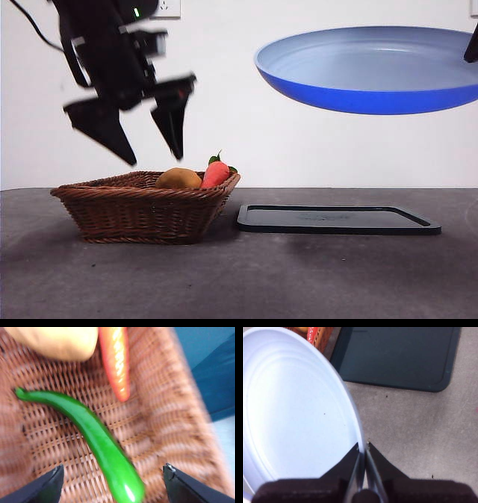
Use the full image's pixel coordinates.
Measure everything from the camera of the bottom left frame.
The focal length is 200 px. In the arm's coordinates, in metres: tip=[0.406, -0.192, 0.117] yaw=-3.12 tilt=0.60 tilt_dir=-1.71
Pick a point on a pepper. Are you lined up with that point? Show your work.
Pepper: pixel (98, 442)
Spot straight below the gripper: (107, 472)
Error right in the image ≈ -0.009 m
Error up in the image ≈ 0.030 m
Image right, in the arm's axes = (cos(yaw), sin(yaw)) = (cos(-3.12), sin(-3.12)) = (-1.000, -0.022)
Image up, in the arm's axes = (-sin(yaw), cos(yaw)) = (0.022, -1.000)
Move = error right * image right + error up * image up = -0.009 * (-1.000, -0.022) + 0.030 * (0.022, -1.000) = (0.010, -0.030) m
Target = tip + move = (0.406, -0.192) + (0.010, -0.030) = (0.416, -0.222) m
Length of the move = sqrt(0.010^2 + (-0.030)^2) = 0.032 m
Lined up (within 0.02 m)? 0.032 >= 0.02, so no
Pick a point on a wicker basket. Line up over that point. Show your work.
Wicker basket: pixel (163, 422)
Spot straight below the gripper: (107, 472)
Error right in the image ≈ 0.065 m
Error up in the image ≈ 0.058 m
Image right, in the arm's axes = (cos(yaw), sin(yaw)) = (cos(-3.12), sin(-3.12)) = (-1.000, -0.022)
Image up, in the arm's axes = (-sin(yaw), cos(yaw)) = (0.022, -1.000)
Move = error right * image right + error up * image up = 0.065 * (-1.000, -0.022) + 0.058 * (0.022, -1.000) = (-0.064, -0.059) m
Target = tip + move = (0.406, -0.192) + (-0.064, -0.059) = (0.342, -0.251) m
Length of the move = sqrt((-0.064)^2 + (-0.059)^2) = 0.087 m
Already lined up (within 0.02 m)? 0.087 >= 0.02, so no
